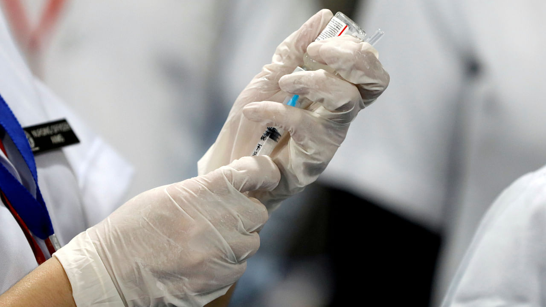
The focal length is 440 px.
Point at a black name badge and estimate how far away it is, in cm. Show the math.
Position in the image: (50, 136)
Opposite edges: (27, 138), (75, 134)
Size in the image = √((75 − 27)² + (138 − 134)²) = 48 px
Actual size ≈ 4.2 cm
Distance = focal length × actual size / size in the image = 440 × 4.2 / 48 = 38.5 cm
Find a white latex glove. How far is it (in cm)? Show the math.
Position in the image: (294, 120)
Opposite edges: (202, 173), (360, 42)
Size in the image = √((360 − 202)² + (173 − 42)²) = 205 px
Actual size ≈ 14.5 cm
Distance = focal length × actual size / size in the image = 440 × 14.5 / 205 = 31.1 cm
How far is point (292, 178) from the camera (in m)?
0.331
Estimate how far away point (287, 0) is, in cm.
41.2
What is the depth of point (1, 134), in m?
0.346
